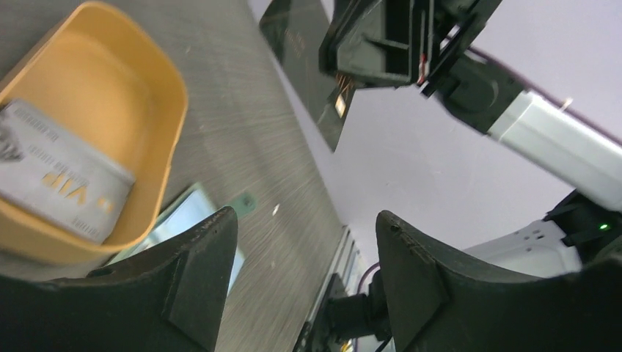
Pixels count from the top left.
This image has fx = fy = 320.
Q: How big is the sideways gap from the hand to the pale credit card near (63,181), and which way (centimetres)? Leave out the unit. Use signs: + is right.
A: -15
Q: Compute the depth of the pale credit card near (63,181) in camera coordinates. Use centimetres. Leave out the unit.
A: 20
